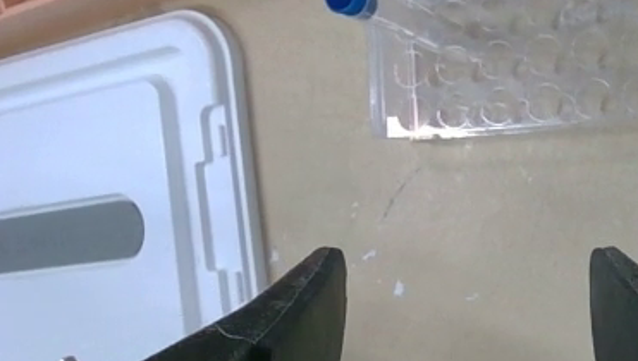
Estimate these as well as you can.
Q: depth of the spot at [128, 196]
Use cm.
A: 42.0
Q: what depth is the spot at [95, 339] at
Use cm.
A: 43.5
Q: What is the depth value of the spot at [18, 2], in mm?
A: 437
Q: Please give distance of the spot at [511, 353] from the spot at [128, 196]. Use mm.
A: 218
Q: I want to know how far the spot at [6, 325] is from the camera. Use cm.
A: 47.2
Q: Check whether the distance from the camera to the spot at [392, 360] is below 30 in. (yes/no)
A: yes
